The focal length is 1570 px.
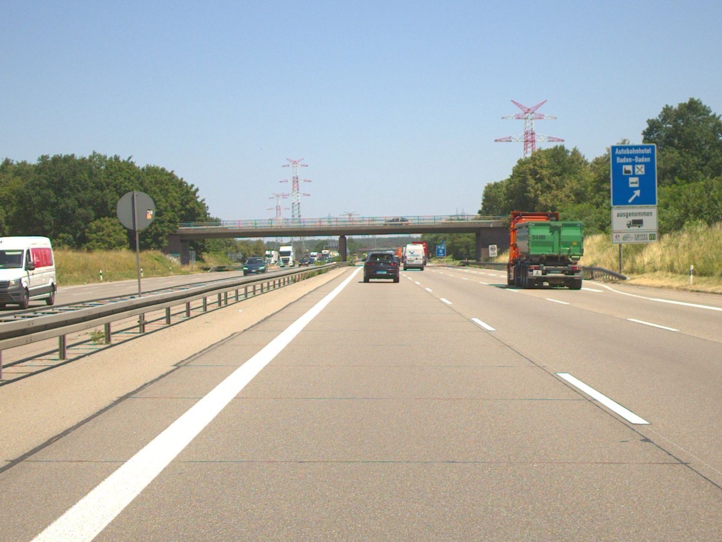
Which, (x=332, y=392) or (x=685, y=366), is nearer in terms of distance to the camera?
(x=332, y=392)

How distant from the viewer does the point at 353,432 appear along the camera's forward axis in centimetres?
1338

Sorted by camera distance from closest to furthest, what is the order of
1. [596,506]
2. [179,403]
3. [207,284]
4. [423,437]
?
[596,506]
[423,437]
[179,403]
[207,284]

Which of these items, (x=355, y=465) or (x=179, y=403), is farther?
(x=179, y=403)

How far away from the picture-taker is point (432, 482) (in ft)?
34.6

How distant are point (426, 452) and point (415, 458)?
0.37 metres

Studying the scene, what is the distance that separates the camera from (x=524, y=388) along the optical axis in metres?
18.1

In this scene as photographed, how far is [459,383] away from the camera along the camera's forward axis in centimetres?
1842

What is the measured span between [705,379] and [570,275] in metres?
52.4

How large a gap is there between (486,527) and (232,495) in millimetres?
1903

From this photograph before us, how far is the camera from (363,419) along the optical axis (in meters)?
14.4

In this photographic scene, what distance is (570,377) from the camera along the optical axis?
1953 cm

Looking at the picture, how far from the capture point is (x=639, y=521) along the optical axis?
8.97m

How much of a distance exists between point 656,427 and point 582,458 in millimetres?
2558

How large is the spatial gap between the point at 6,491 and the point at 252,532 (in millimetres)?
2244

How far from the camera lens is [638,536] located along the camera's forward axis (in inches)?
337

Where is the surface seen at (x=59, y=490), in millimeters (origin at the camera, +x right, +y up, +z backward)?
(-1950, -1406, -10226)

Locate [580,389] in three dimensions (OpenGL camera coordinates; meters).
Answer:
(2.51, -1.34, -17.92)

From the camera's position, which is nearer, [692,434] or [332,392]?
[692,434]

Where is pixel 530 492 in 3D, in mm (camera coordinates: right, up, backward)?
(1088, -1409, -10107)

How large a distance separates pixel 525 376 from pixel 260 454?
8330 millimetres

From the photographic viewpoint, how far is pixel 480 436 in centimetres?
1313

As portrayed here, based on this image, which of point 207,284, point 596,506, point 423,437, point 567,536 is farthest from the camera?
point 207,284
